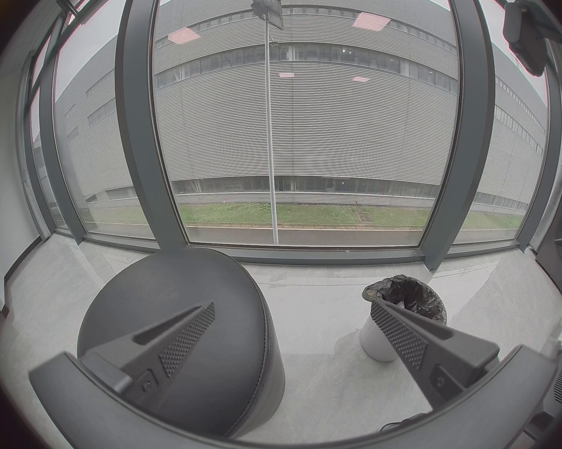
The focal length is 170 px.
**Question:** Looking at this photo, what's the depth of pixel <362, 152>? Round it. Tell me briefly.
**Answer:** Maybe 56 centimetres.

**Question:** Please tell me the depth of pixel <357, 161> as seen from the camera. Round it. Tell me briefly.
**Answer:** Roughly 58 centimetres from the viewpoint.

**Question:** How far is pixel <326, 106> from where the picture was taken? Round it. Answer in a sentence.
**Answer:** It's 49 centimetres away.

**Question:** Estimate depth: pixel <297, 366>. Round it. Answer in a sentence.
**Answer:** It's about 43 centimetres away.

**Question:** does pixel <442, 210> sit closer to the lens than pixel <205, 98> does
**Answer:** no

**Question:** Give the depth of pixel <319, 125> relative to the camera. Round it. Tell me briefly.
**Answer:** About 53 centimetres from the camera.

